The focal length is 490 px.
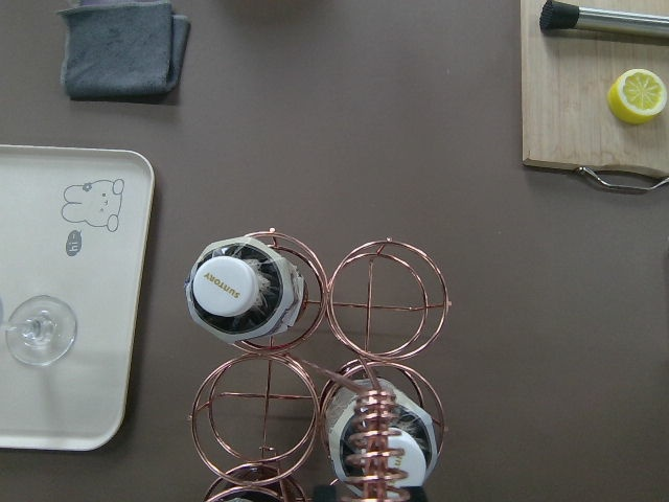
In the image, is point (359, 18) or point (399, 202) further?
point (359, 18)

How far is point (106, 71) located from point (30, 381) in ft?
1.14

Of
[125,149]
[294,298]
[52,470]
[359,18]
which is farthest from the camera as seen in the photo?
[359,18]

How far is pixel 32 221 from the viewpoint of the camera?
1.714ft

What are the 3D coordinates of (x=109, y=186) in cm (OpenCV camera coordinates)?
(-24.8, -7.4, 53.4)

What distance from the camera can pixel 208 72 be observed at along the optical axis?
0.57m

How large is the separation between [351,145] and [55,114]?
339 mm

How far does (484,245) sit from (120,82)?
448mm

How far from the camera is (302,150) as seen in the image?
0.55 m

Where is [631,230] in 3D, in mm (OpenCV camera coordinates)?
(334, -26, 547)

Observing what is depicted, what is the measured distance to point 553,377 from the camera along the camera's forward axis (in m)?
0.51

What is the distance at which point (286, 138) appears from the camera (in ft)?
1.83

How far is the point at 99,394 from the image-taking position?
483 millimetres

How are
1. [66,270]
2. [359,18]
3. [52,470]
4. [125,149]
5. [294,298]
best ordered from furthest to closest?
[359,18]
[125,149]
[66,270]
[52,470]
[294,298]

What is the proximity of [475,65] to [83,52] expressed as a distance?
0.46 m

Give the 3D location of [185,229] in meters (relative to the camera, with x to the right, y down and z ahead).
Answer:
(-0.162, -0.026, 0.527)

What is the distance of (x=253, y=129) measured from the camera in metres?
0.56

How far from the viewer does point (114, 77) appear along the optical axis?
553 mm

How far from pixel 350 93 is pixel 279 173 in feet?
0.42

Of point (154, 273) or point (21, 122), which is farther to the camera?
point (21, 122)

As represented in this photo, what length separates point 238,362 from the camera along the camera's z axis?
497 millimetres

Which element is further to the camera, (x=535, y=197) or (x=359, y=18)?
(x=359, y=18)

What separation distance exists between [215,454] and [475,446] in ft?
0.84
